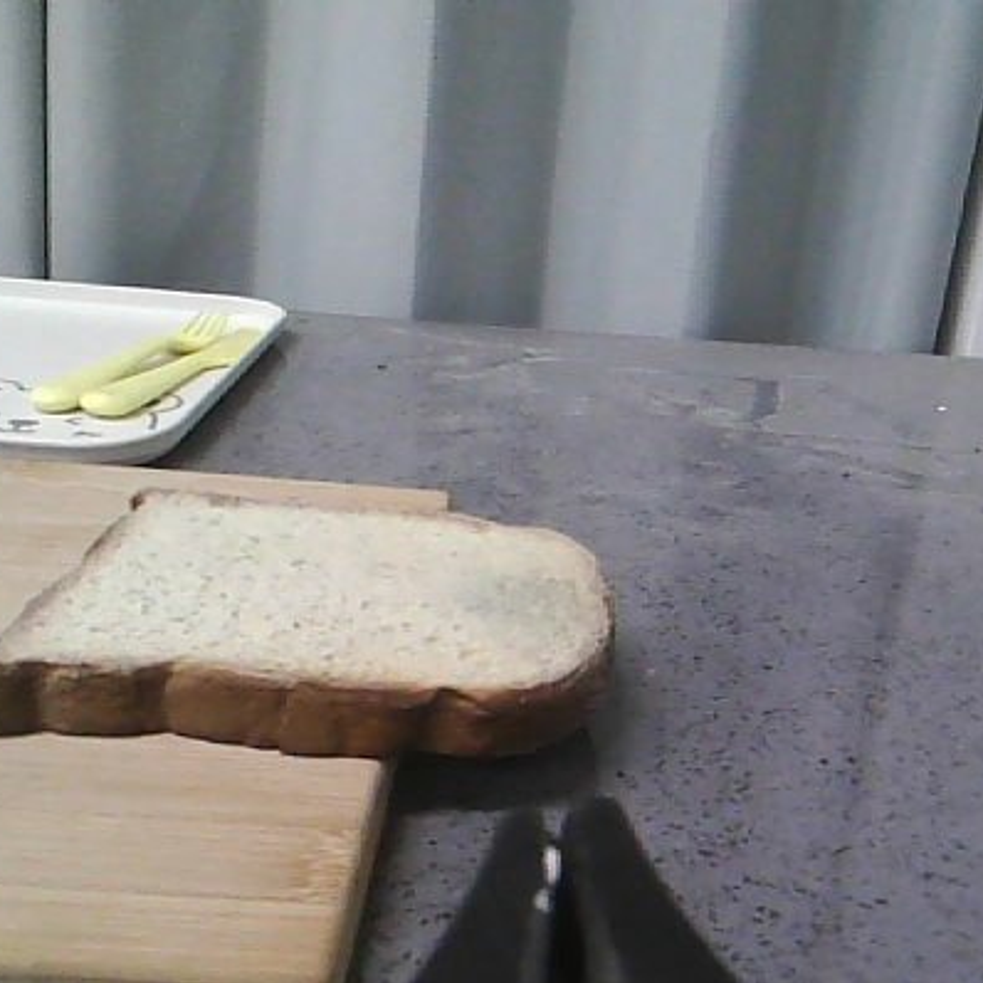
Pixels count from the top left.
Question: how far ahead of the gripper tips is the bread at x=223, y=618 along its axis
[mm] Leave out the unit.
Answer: 165

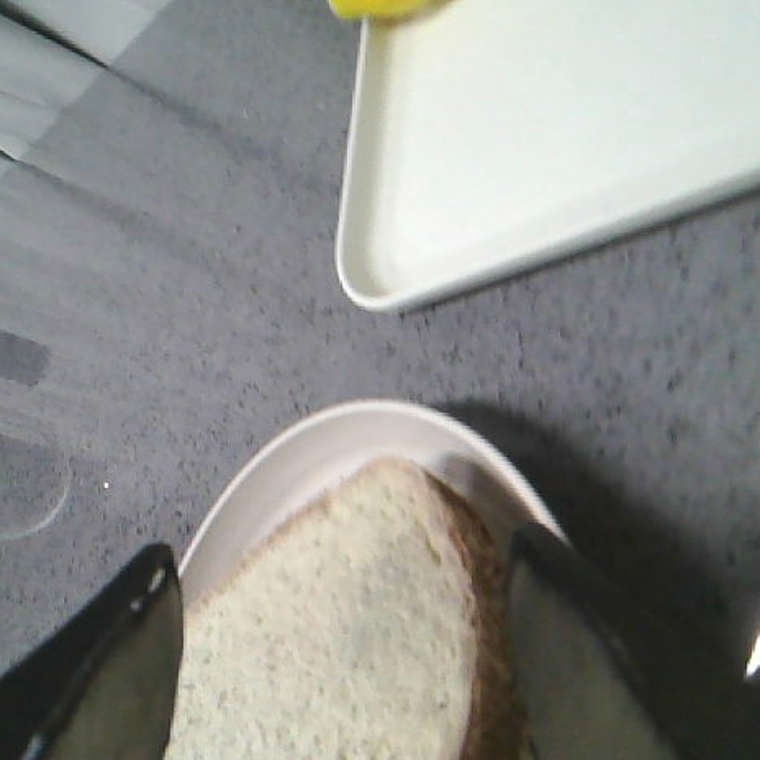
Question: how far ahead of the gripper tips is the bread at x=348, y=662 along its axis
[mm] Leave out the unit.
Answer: 49

